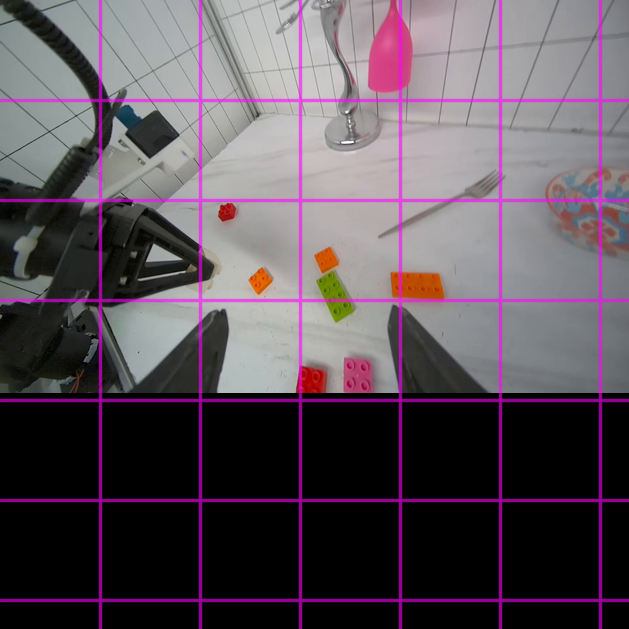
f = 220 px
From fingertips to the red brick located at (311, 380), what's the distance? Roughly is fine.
approximately 229 mm
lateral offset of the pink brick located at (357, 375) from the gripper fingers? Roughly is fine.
57 mm to the right
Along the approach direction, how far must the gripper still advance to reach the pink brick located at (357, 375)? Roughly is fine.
approximately 78 mm
